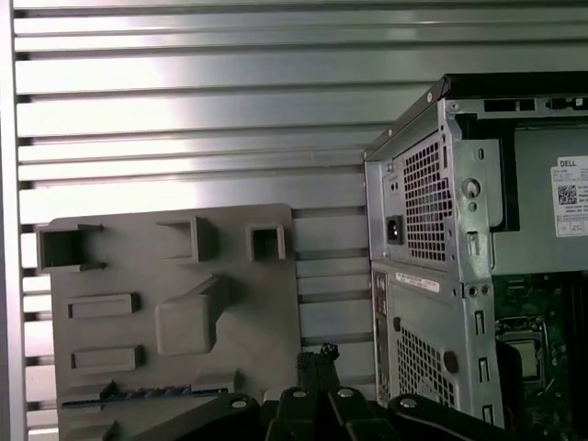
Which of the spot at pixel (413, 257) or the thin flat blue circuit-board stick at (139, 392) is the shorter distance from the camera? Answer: The spot at pixel (413, 257)
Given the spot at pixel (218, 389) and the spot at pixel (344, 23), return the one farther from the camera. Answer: The spot at pixel (344, 23)
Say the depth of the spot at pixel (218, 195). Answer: Approximately 0.335 meters
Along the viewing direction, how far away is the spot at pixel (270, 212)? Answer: Approximately 0.332 meters
